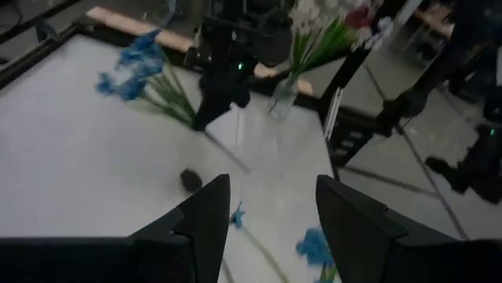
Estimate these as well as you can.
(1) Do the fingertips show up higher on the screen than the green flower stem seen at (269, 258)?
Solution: yes
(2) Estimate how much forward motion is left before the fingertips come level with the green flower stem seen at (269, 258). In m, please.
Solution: 0.250 meters
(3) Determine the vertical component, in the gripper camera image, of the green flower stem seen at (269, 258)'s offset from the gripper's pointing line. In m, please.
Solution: down by 0.281 meters
